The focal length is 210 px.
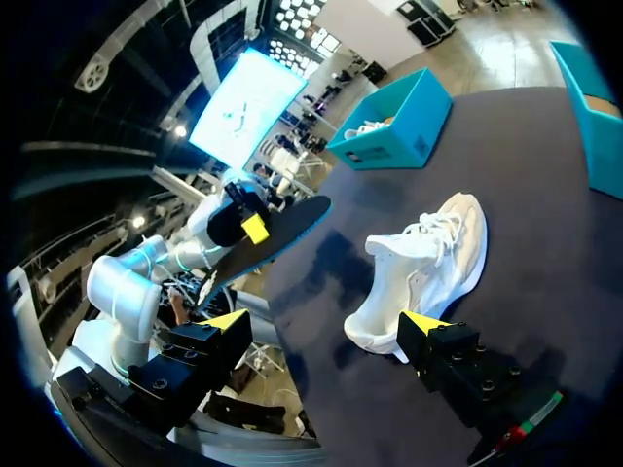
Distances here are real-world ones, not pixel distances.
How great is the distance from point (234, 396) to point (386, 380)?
3.143 meters

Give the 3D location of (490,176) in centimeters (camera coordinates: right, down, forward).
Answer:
(31.0, -11.8, 28.0)

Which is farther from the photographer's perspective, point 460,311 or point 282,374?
point 282,374

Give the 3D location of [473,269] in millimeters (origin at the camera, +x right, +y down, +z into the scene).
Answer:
(209, 43, 232)

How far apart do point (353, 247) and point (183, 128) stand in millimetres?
6801

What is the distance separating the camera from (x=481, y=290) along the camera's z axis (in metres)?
0.227

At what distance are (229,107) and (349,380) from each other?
6.204 feet

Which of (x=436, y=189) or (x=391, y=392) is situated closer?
(x=391, y=392)

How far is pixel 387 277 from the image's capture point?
29.4 centimetres

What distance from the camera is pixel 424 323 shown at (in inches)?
3.46

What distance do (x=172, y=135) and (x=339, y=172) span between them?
655.7 centimetres

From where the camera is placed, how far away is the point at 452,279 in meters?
0.233

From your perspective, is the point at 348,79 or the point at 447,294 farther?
the point at 348,79

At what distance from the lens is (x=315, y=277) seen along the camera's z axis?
613 mm

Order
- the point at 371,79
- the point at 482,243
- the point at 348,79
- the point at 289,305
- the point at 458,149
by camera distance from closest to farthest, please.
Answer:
the point at 482,243
the point at 458,149
the point at 289,305
the point at 371,79
the point at 348,79

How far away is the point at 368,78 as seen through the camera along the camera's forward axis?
4315 millimetres

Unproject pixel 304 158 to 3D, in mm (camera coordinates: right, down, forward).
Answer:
(-442, -1702, 4048)

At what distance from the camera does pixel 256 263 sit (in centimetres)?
21.4

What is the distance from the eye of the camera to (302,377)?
1.405 ft

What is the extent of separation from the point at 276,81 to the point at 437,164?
1.519 m

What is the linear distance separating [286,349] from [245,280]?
4.352 meters

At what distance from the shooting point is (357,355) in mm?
348

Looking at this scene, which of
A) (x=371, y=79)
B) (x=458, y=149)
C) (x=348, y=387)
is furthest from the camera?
(x=371, y=79)
